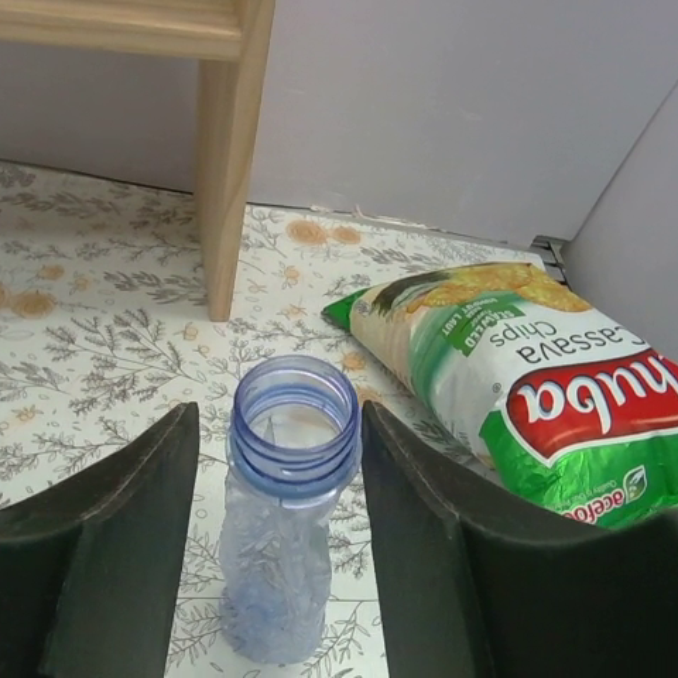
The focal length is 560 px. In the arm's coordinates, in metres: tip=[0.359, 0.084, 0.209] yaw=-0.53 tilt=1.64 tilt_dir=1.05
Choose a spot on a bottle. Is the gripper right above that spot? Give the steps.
Bottle: at (286, 413)
Going straight down, the gripper lands at: (273, 437)
Gap right in the picture ≈ 0.004 m
Gap up in the picture ≈ 0.009 m
Picture right, in the arm's axes = (cos(yaw), sin(yaw)) = (cos(-0.53), sin(-0.53)) = (0.863, -0.506)
Picture up, in the arm's axes = (-sin(yaw), cos(yaw)) = (0.506, 0.863)
Move = gap right · picture right + gap up · picture up = 0.004 · (0.863, -0.506) + 0.009 · (0.506, 0.863) = (0.008, 0.006) m
New position = tip + move = (0.359, 0.084) + (0.008, 0.006) = (0.367, 0.090) m
Distance to move = √(0.008² + 0.006²) = 0.010 m
Lined up (within 0.02 m)? 0.010 < 0.02, so yes
